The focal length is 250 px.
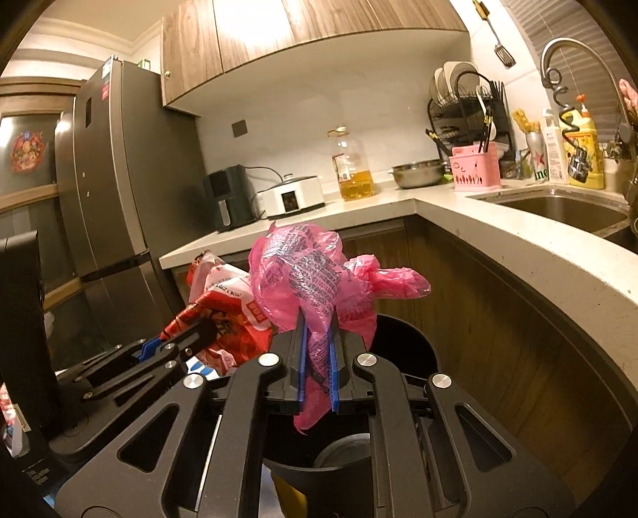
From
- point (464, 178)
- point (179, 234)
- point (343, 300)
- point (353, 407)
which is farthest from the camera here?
point (179, 234)

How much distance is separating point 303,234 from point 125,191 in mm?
949

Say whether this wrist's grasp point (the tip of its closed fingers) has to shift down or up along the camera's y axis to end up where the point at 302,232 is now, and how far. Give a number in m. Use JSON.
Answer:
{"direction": "up", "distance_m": 0.049}

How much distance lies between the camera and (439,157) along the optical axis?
111.7 cm

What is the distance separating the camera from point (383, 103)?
1.081 m

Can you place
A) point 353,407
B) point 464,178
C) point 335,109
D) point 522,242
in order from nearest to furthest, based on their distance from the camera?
point 353,407 < point 522,242 < point 464,178 < point 335,109

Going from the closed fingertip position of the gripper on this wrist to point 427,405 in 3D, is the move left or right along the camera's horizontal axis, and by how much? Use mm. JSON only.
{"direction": "right", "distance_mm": 35}

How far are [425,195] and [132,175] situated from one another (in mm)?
1095

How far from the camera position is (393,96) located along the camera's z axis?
3.473 ft

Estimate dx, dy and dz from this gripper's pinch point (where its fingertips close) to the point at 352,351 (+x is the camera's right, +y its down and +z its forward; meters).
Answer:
(0.013, 0.002, -0.041)

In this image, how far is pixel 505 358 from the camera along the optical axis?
27.0cm

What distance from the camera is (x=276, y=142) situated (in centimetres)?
121.5

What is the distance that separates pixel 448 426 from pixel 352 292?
0.298 feet

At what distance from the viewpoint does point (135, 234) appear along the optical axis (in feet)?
2.451

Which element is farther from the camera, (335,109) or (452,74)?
(335,109)

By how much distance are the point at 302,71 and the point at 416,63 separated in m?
0.649

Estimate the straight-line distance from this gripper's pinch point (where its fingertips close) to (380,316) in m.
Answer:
0.188

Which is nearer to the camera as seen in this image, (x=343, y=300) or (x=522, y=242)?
(x=343, y=300)

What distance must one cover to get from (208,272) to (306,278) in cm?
9.4

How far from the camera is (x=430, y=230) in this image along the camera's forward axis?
648 mm

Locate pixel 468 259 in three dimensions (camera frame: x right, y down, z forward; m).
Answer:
(0.301, 0.012, 0.412)

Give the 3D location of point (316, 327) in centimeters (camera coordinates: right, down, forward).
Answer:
(0.0, 3.5, 11.0)

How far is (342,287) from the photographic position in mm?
129

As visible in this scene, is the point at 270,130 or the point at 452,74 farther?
the point at 270,130

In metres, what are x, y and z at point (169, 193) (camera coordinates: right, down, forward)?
(-0.689, -0.280, 0.967)

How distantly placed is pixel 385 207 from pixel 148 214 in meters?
0.912

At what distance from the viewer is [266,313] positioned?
0.121 m
